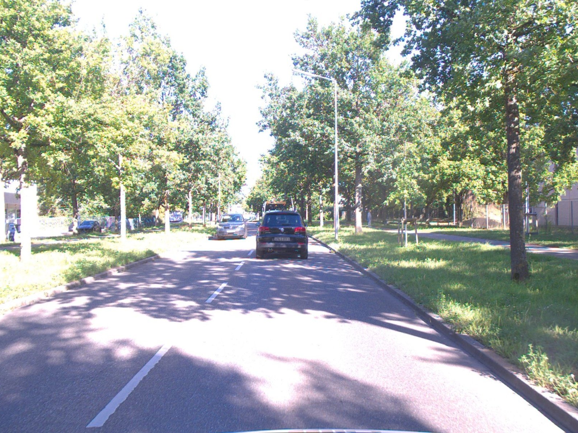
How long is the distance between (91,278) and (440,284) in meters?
8.71

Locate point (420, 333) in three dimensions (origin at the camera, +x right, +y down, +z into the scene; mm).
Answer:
(1721, 1469, 7613)

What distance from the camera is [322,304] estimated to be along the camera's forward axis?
33.2ft

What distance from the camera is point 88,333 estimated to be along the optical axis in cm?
780

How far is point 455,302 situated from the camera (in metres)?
8.77

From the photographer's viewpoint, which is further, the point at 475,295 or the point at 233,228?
the point at 233,228

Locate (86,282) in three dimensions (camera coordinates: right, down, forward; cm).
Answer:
(-490, 152, 1428)

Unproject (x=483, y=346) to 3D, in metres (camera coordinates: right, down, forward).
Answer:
(2.18, 1.39, 6.49)

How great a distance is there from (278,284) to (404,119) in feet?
75.0

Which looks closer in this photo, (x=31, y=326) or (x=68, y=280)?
(x=31, y=326)

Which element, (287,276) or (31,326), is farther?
(287,276)

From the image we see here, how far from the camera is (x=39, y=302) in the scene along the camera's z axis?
11225 millimetres

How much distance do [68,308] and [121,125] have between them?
357 inches

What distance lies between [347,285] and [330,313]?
3985mm

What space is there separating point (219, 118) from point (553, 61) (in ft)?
115

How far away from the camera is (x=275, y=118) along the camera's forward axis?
119 ft

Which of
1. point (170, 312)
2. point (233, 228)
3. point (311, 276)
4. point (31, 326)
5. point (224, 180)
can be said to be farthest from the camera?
point (224, 180)

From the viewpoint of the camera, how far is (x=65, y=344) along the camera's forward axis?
727 cm

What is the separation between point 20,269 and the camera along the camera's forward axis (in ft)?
49.0

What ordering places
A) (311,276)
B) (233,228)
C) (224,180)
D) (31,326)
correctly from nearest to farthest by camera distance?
(31,326)
(311,276)
(233,228)
(224,180)

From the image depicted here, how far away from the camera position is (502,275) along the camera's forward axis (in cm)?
1197

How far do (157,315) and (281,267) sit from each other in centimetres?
807

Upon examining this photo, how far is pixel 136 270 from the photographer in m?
17.4
